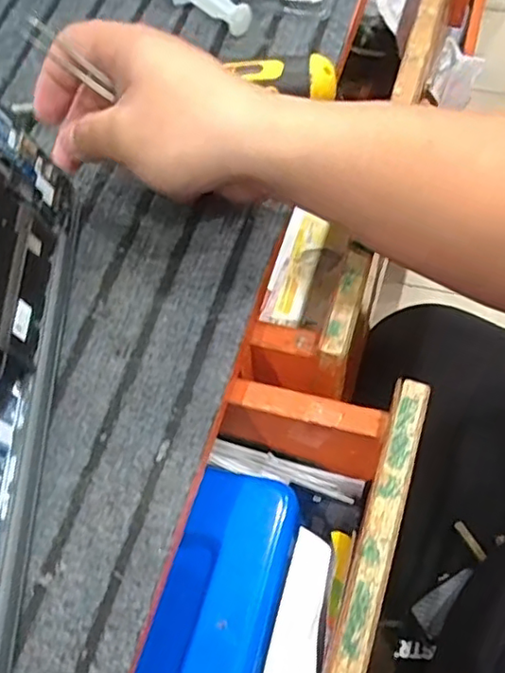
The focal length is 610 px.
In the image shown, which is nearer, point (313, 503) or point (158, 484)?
point (158, 484)

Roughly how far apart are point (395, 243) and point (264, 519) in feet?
0.58

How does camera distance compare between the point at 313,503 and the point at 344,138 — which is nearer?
the point at 344,138

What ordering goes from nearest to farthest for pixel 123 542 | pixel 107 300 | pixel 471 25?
pixel 123 542, pixel 107 300, pixel 471 25

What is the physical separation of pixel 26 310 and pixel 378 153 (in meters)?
0.20

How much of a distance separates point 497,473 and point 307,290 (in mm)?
244

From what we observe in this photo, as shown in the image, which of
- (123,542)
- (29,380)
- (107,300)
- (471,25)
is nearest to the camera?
(123,542)

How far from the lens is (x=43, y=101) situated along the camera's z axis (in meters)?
0.39

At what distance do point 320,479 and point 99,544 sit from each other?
0.517ft

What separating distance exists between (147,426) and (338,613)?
0.16 meters

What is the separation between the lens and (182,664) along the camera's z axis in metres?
0.31

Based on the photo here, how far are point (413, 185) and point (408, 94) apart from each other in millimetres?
181

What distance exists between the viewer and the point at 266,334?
0.39 metres

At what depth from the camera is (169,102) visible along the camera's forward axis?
0.33 metres

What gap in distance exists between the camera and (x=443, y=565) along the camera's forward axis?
45.9cm

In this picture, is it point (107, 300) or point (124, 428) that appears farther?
point (107, 300)

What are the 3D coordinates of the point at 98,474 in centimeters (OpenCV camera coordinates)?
(-8.3, 7.5, 31.9)

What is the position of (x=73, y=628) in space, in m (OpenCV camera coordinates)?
(-0.088, 0.142, 0.276)

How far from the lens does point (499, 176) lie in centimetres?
31.8

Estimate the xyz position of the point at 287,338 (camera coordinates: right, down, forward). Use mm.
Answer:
(22, 4, 385)

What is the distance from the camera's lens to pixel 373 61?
2.311 ft

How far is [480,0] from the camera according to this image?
4.221 feet

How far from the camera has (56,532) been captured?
0.30m
